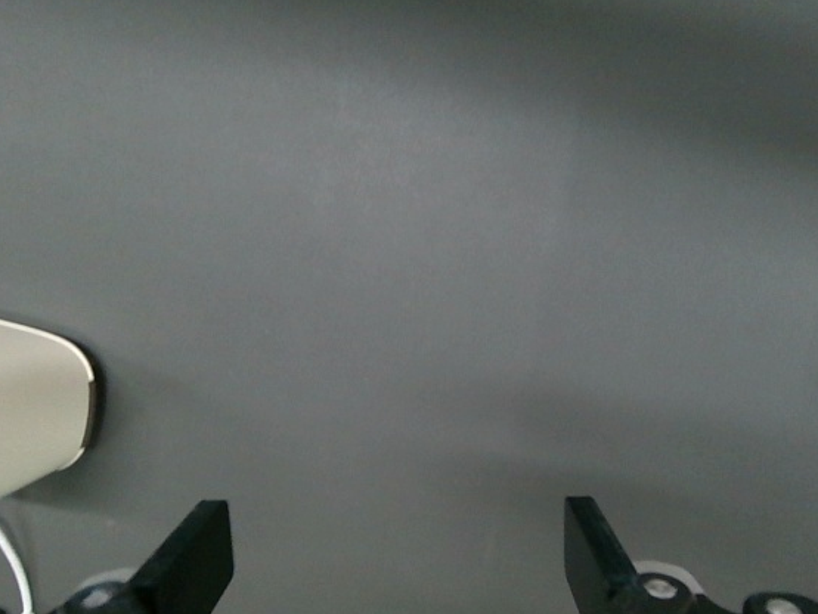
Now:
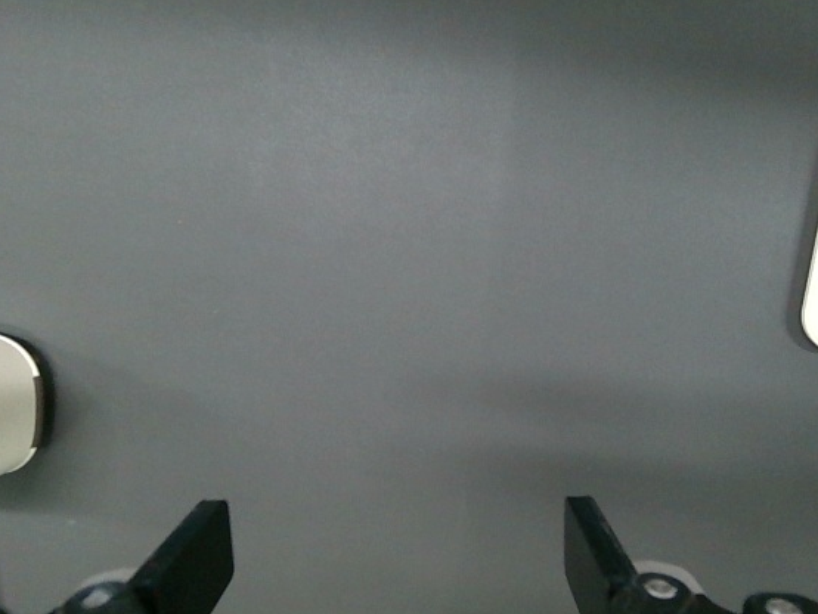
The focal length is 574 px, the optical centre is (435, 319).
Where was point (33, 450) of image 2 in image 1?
[81, 451]
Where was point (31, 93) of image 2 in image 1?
[111, 111]
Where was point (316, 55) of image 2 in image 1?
[386, 94]
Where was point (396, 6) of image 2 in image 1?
[467, 53]
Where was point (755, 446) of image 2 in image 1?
[785, 505]
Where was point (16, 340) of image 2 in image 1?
[75, 343]
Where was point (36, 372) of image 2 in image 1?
[91, 376]
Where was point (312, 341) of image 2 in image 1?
[358, 367]
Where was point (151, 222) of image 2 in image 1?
[213, 240]
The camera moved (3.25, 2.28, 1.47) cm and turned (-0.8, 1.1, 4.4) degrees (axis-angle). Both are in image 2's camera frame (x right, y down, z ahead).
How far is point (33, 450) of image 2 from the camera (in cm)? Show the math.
In image 1: (81, 451)
Lens distortion: small
Without the rotation = (81, 451) rotated by (0.8, -1.1, -4.4) degrees = (78, 471)
Shift in x = 78 − 33 = 45 px
Pixels from centre = 78 − 435 = -357 px
Depth = (focal length × move right − pixels from centre × move ahead) / shift = (574 × 3.25 − (-357) × 1.47) / 45 = (1865.5 − (-524.79)) / 45 = 2390.29 / 45 = 53.1 cm
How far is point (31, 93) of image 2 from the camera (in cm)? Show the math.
In image 1: (111, 111)
Lens distortion: small
Without the rotation = (111, 111) rotated by (0.8, -1.1, -4.4) degrees = (79, 126)
Shift in x = 79 − 31 = 48 px
Pixels from centre = 79 − 435 = -356 px
Depth = (focal length × move right − pixels from centre × move ahead) / shift = (574 × 3.25 − (-356) × 1.47) / 48 = (1865.5 − (-523.32)) / 48 = 2388.82 / 48 = 49.8 cm
